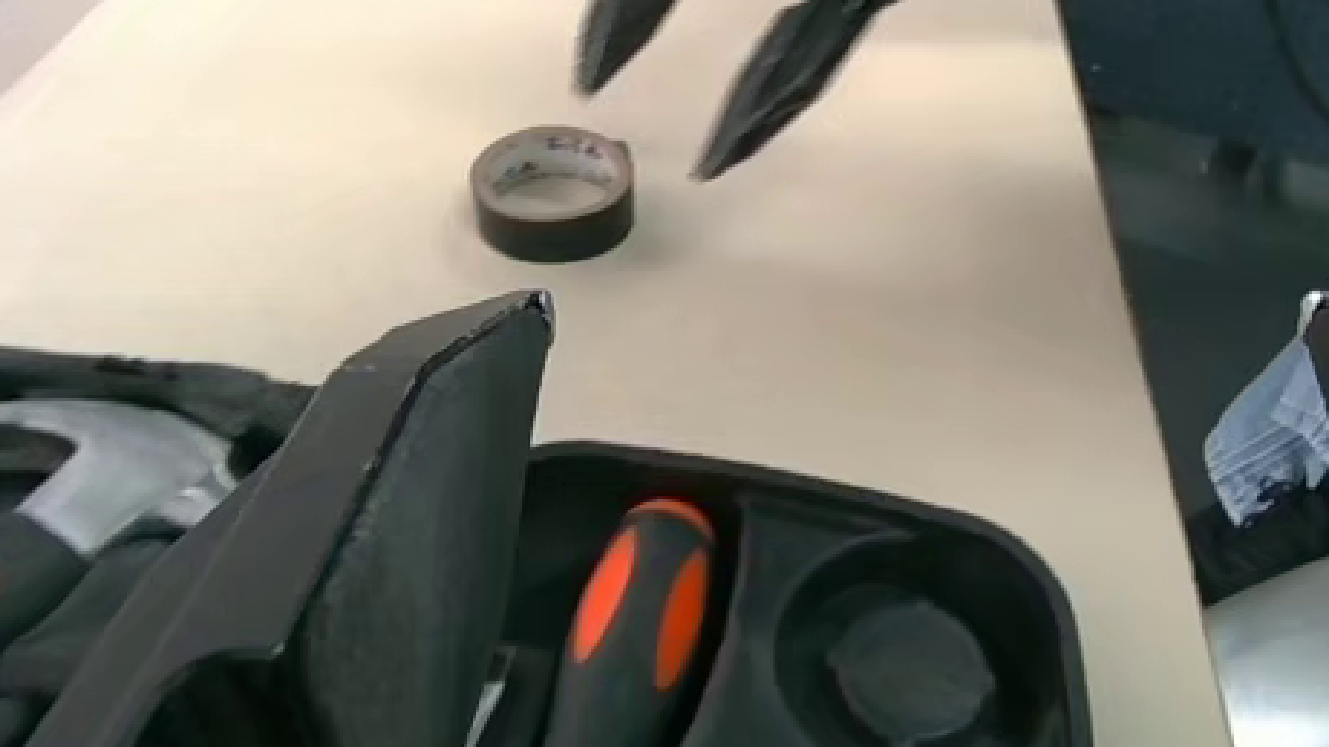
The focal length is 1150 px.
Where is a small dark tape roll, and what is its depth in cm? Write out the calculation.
Location: (549, 191)
Opposite edges: (472, 201), (633, 188)
Size in the image = √((633 - 472)² + (201 - 188)²) = 162 px
Actual size ≈ 4.8 cm
Depth = focal length · actual size / size in the image = 1150 · 4.8 / 162 = 34.1 cm
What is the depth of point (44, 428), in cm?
25.6
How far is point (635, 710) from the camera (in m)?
0.216
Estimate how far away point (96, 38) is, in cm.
42.5
